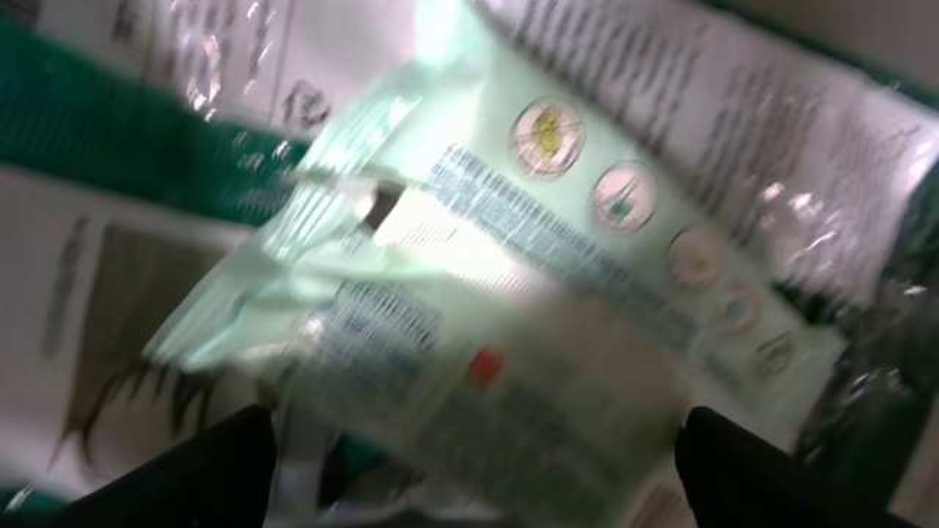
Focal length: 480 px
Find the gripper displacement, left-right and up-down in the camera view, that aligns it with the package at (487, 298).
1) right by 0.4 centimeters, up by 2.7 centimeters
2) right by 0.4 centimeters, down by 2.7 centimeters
1) right by 0.4 centimeters, up by 2.7 centimeters
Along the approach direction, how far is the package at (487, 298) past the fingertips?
0.8 centimeters
